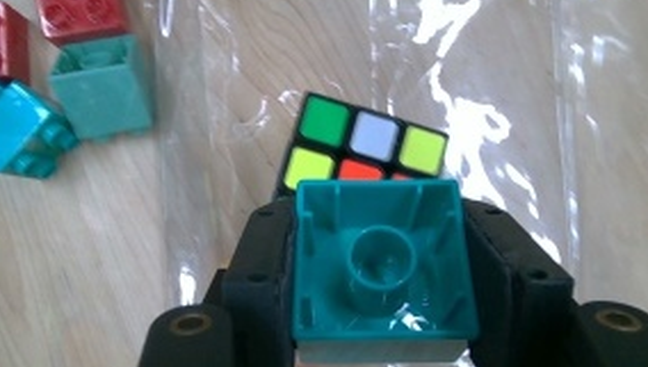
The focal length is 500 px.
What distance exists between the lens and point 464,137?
0.24 m

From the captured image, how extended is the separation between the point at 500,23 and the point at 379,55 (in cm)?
6.5

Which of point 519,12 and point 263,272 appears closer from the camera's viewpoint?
point 263,272

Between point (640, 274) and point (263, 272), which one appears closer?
point (263, 272)

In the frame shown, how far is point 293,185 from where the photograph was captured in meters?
0.18

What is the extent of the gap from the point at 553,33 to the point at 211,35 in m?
0.17

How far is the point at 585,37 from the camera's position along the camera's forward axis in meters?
0.26

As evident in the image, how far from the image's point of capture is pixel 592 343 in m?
0.06

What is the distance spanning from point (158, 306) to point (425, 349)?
170 millimetres

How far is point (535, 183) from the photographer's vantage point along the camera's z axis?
0.810ft

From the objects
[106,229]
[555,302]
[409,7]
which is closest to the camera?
[555,302]

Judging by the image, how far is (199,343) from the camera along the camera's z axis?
0.207ft

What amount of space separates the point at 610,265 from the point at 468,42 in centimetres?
13.5

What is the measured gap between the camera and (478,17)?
0.818 feet

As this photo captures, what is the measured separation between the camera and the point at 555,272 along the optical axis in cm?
7.1

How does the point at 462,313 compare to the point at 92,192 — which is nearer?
the point at 462,313

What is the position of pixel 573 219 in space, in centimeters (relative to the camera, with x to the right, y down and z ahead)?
(12.7, 1.9, 24.8)

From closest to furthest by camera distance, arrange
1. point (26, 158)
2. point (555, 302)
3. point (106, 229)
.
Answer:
point (555, 302) < point (26, 158) < point (106, 229)

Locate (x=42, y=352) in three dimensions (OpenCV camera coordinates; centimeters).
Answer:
(-12.5, 7.5, 21.9)

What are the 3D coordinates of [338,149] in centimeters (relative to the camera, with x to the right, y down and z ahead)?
(0.5, -1.2, 17.9)

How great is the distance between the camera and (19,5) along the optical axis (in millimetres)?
227

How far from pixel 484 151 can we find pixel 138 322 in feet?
0.60

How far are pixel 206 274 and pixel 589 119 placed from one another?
206mm
